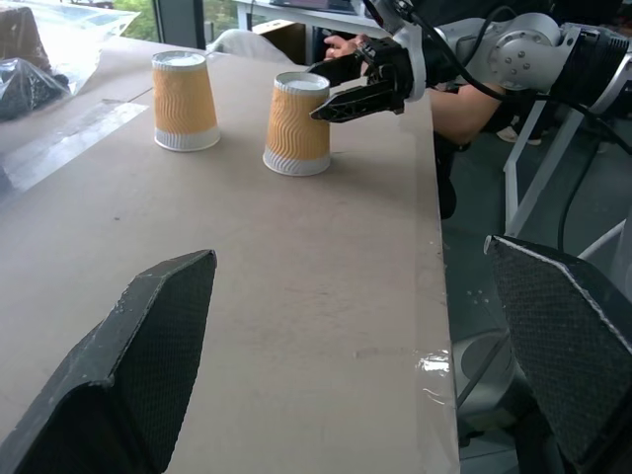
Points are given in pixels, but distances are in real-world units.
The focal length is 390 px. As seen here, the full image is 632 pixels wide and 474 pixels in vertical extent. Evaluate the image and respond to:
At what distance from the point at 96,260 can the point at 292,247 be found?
0.142m

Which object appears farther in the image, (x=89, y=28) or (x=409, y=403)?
(x=89, y=28)

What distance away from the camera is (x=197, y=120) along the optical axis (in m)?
0.408

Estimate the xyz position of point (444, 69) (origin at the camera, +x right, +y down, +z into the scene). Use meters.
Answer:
(0.117, -0.155, 0.355)

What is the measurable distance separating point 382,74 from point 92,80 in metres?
0.432

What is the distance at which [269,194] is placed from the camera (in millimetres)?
369

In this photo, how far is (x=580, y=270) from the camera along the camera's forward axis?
73mm

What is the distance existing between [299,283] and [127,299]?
21.4 cm

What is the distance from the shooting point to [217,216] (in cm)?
33.2

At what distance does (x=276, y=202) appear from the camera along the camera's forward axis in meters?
0.358

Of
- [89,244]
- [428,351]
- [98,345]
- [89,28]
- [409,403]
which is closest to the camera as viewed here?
[98,345]

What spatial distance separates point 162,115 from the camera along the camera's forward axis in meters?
0.403

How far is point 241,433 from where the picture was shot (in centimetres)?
19.4

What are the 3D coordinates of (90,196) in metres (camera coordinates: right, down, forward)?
(-0.196, -0.037, 0.337)

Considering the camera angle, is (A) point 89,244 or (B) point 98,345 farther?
(A) point 89,244

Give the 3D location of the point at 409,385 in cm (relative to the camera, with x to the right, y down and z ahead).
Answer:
(5.4, 8.5, 22.6)

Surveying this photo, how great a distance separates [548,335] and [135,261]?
0.268 meters

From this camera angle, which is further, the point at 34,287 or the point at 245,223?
the point at 245,223

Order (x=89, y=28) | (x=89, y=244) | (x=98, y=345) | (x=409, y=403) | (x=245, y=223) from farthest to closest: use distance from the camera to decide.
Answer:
(x=89, y=28)
(x=245, y=223)
(x=89, y=244)
(x=409, y=403)
(x=98, y=345)

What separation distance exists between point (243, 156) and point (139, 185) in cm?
11.1

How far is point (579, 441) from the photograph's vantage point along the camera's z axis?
2.65 inches

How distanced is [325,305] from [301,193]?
143 millimetres

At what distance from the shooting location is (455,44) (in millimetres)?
352
